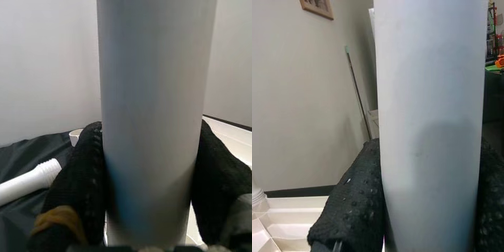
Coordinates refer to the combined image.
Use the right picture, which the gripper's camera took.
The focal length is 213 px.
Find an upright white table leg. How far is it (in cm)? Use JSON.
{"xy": [428, 105], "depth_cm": 5.5}
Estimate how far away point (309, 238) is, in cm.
5.3
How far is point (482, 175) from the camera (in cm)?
6.5
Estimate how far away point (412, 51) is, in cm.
5.5
